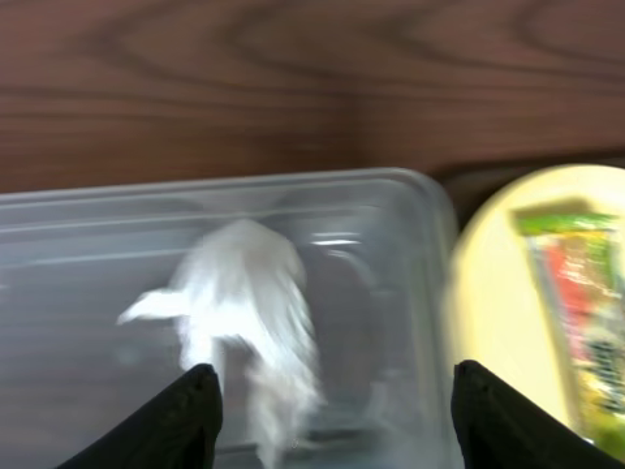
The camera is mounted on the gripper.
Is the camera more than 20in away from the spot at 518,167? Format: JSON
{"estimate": false}
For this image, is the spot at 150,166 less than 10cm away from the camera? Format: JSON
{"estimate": false}
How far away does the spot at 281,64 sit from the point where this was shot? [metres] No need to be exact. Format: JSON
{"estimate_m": 0.28}
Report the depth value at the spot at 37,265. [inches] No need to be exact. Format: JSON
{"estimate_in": 10}
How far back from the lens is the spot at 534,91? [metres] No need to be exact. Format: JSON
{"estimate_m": 0.28}
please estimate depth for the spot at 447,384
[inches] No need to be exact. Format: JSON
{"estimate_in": 9}
